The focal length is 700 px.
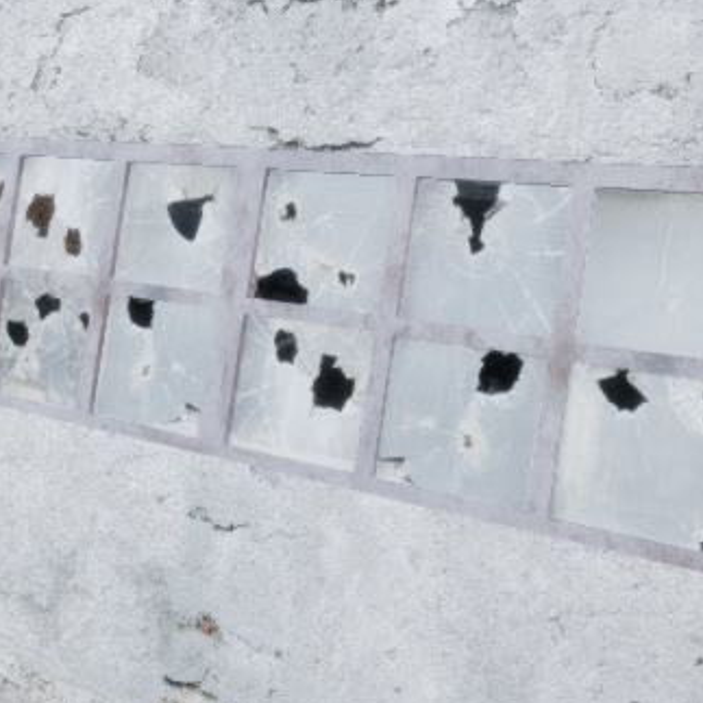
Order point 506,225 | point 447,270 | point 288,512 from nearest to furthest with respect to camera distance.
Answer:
point 288,512 < point 506,225 < point 447,270

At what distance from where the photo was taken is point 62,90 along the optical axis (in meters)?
6.57

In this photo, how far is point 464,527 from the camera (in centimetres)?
477

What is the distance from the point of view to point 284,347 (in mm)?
13068

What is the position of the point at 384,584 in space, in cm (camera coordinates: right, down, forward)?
(25, 165, 501)

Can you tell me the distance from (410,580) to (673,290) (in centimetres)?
1877

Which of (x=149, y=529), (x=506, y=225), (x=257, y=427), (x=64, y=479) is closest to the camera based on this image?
(x=149, y=529)

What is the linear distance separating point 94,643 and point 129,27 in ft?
17.4

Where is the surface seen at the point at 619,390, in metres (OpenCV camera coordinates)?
(8.49, 1.22, 21.29)

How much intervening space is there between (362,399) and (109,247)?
6.28m

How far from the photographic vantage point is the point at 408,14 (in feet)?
16.8

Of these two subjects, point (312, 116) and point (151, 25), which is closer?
point (312, 116)

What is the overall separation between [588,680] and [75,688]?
4288 millimetres

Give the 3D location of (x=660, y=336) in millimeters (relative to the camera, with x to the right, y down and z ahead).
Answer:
(9633, -485, 20808)

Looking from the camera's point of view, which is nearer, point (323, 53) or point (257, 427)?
point (323, 53)

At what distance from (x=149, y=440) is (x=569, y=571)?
139 inches

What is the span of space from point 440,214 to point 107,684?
1287cm

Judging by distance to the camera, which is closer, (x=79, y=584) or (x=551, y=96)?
(x=551, y=96)

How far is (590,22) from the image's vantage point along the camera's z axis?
452cm

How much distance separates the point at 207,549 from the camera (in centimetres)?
567

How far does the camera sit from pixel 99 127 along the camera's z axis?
250 inches

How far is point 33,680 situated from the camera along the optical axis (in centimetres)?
638

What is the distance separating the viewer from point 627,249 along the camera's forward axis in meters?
17.1
